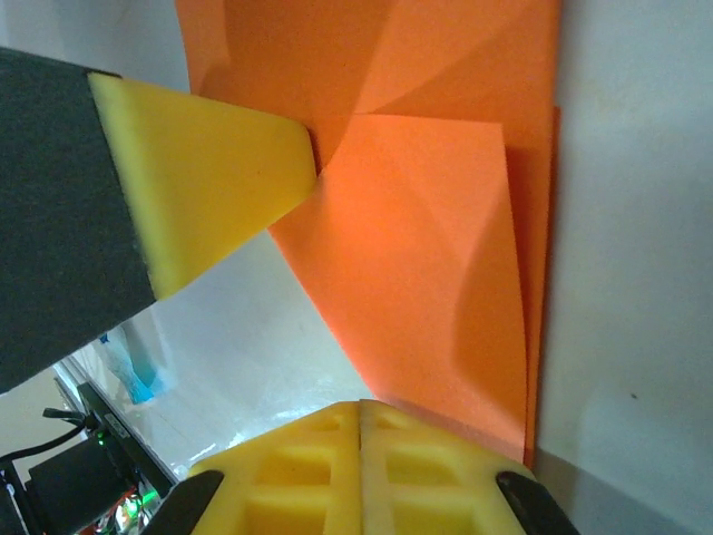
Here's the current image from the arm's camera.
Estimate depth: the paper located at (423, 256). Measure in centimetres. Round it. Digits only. 8
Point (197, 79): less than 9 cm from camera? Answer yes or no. No
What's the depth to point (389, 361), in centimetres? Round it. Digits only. 10
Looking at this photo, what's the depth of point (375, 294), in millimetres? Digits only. 92
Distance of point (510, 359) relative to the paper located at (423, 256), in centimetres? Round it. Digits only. 2
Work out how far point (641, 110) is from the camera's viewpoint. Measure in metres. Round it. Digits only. 0.05
